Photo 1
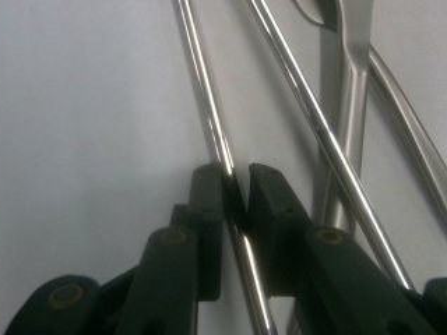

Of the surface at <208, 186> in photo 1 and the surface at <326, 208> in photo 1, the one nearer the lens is the surface at <208, 186> in photo 1.
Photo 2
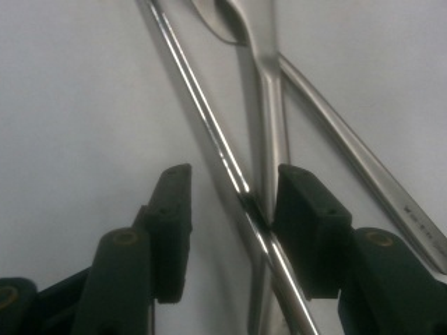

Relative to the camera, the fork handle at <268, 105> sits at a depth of 121 mm.
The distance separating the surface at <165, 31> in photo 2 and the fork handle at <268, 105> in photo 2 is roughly 51 mm.
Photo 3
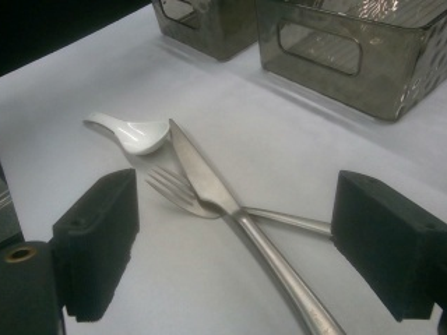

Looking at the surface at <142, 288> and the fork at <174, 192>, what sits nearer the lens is the surface at <142, 288>.
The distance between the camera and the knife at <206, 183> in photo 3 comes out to 233 mm.
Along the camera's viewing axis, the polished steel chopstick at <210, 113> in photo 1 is 109 mm out.
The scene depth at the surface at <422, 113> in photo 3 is 247 mm.
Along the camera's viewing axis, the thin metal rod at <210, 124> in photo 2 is 122 mm out.
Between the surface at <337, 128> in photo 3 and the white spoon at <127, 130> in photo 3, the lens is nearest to the surface at <337, 128> in photo 3.
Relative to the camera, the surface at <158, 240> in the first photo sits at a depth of 63 mm.
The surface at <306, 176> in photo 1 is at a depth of 117 mm.
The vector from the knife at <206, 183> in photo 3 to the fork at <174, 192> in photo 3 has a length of 26 mm.
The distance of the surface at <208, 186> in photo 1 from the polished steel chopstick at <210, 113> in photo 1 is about 37 mm.
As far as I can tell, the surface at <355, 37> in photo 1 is 113 mm from the camera.
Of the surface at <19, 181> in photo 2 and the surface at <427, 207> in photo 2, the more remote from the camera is the surface at <427, 207> in photo 2.
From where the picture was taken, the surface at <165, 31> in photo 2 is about 120 mm away.
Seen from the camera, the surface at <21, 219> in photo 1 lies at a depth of 100 mm.
